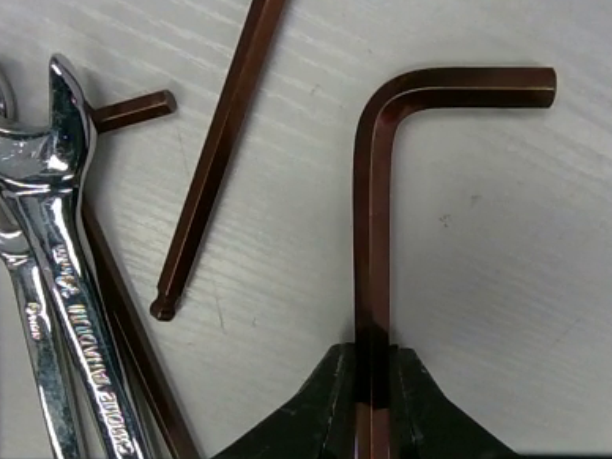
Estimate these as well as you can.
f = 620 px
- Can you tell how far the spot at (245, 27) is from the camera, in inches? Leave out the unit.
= 5.0
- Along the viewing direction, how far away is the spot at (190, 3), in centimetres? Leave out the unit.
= 13.0
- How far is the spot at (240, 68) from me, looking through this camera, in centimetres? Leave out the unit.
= 12.9
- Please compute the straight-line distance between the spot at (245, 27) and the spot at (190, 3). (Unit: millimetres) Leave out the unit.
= 12
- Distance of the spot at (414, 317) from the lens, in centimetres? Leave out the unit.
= 14.3
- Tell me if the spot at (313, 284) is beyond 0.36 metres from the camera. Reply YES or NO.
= NO
